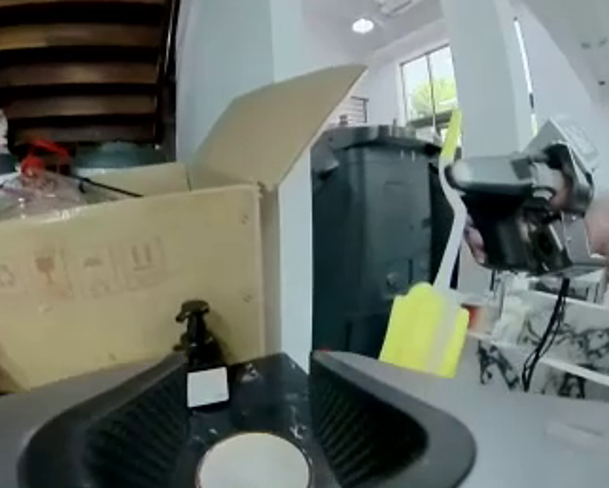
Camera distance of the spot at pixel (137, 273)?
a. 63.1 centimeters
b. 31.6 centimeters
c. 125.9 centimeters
b

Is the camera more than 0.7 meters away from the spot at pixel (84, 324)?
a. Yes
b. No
b

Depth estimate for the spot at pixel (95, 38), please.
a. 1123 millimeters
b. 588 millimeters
a

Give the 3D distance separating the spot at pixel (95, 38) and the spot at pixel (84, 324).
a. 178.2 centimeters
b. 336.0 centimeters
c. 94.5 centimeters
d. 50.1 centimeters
a

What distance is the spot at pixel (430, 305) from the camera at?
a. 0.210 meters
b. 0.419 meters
a

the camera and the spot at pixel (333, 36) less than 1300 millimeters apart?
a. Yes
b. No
b

